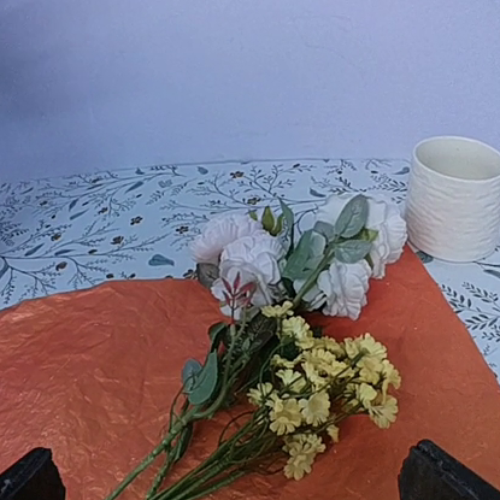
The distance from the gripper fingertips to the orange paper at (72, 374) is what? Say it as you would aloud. ten inches
